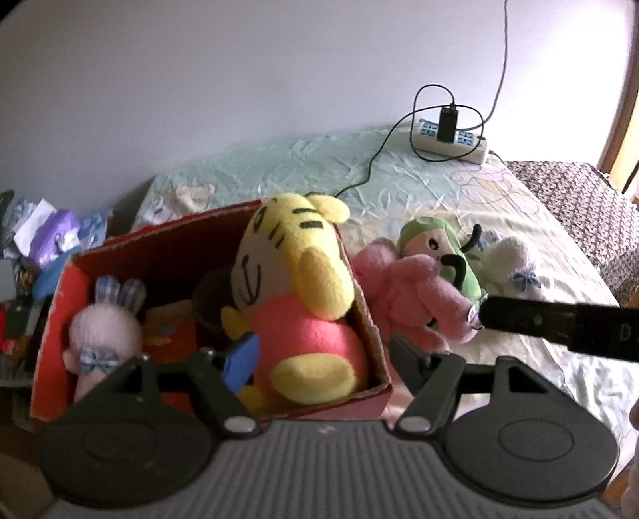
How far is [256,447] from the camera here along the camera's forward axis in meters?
0.05

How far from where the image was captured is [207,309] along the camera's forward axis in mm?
274

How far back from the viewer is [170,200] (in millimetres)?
498

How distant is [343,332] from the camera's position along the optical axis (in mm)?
181

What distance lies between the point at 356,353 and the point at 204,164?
56.6 cm

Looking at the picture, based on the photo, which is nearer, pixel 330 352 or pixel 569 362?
pixel 330 352

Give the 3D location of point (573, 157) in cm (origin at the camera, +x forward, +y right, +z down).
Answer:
(82.1, 97.1, -42.2)

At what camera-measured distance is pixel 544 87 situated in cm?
58.8

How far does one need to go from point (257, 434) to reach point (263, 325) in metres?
0.13

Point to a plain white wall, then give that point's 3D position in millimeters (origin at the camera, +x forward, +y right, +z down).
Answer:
[240, 100], at (524, -183, -336)

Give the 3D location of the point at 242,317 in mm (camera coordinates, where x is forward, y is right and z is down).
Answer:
(228, -69, 42)

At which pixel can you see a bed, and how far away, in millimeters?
[499,224], 414 millimeters

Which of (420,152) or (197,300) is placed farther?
(420,152)

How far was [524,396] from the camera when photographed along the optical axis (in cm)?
6.2

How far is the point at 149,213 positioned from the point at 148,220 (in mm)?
27

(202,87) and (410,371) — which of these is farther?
(202,87)

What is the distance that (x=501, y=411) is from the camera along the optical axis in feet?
0.19

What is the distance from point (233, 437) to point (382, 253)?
0.868 ft

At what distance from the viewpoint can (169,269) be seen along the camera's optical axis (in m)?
0.28
